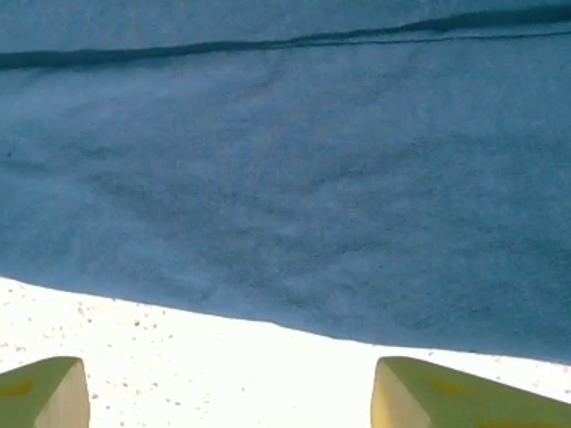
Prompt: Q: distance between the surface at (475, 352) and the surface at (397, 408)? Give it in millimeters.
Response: 134

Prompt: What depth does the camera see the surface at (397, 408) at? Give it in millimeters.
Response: 86

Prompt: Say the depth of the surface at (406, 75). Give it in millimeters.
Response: 195

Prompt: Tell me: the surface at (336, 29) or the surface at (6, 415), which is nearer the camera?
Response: surface at (6, 415)

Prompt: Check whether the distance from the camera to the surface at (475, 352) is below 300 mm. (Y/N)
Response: Y

